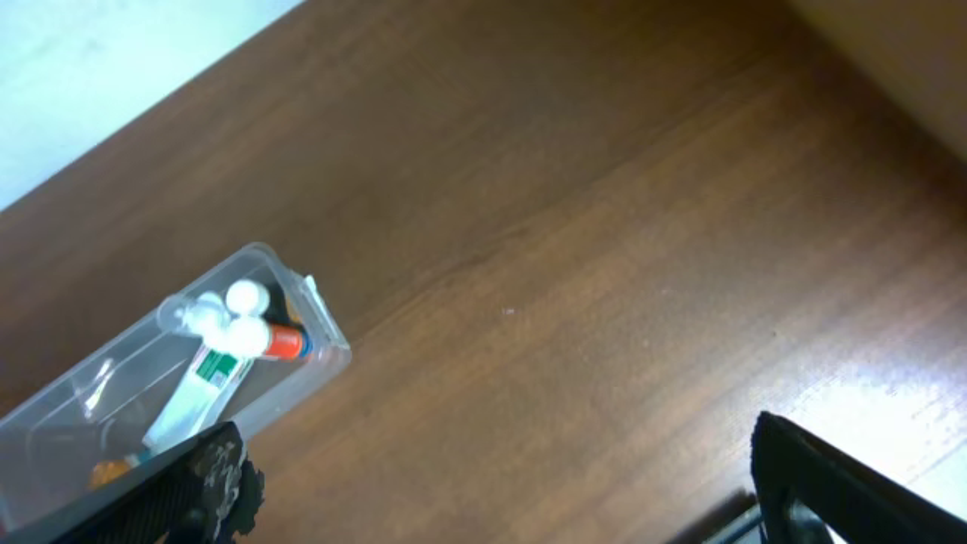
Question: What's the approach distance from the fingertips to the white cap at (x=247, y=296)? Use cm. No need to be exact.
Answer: 30 centimetres

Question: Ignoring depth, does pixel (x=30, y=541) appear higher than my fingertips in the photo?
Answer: No

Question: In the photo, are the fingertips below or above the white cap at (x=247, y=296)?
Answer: Below

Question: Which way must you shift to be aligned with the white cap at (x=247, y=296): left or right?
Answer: Left

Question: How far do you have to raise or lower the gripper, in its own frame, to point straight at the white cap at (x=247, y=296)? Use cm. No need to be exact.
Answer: 12 centimetres down

